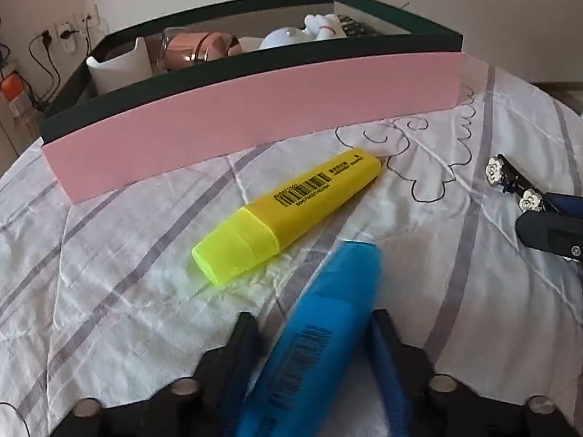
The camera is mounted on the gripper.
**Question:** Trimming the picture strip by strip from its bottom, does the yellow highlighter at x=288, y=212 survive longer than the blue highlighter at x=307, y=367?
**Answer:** Yes

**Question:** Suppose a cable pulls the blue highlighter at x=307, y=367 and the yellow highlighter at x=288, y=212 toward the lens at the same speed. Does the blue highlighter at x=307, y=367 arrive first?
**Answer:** Yes

